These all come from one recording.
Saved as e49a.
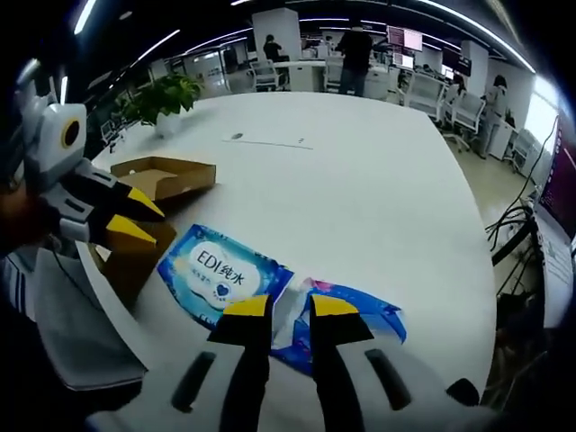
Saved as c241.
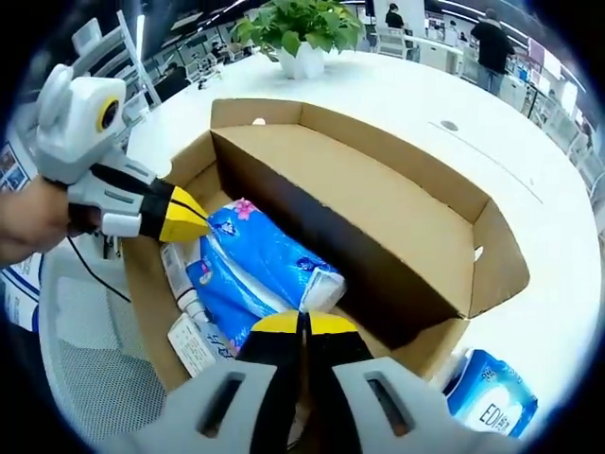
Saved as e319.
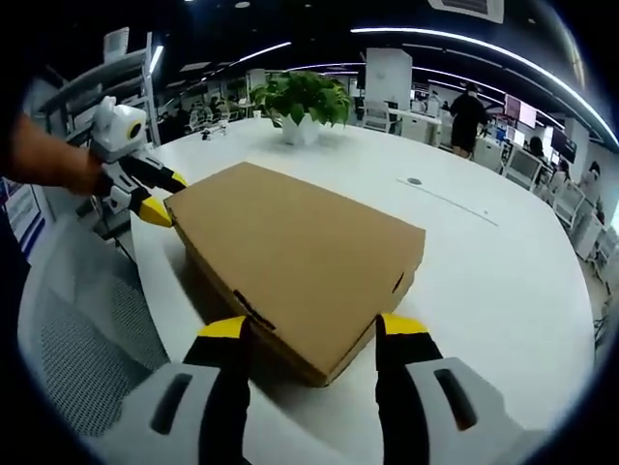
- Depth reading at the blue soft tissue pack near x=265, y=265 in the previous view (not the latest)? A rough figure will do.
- around 14 cm
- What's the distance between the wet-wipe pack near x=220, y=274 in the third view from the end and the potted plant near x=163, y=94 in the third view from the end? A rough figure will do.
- around 78 cm
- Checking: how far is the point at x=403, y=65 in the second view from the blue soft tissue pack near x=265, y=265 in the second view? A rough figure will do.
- around 87 cm
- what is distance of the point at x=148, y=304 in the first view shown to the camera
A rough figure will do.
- around 22 cm
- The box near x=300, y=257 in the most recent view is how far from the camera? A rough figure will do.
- around 15 cm
